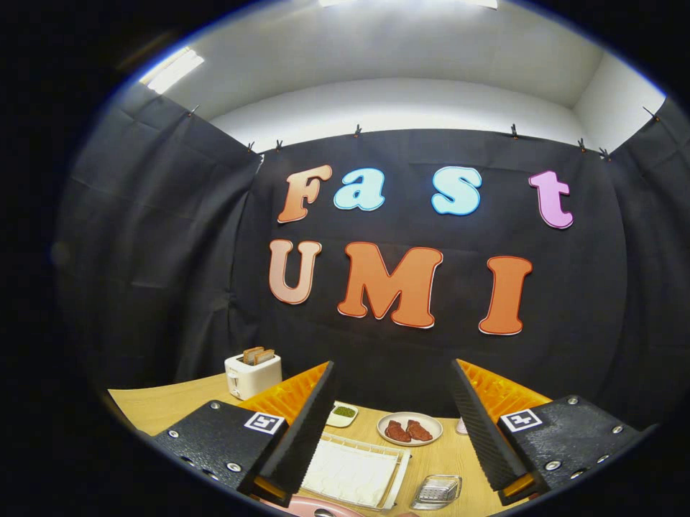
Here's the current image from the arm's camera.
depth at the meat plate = 0.485 m.
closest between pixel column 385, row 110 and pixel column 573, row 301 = Pixel column 573, row 301.
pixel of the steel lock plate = Not in frame.
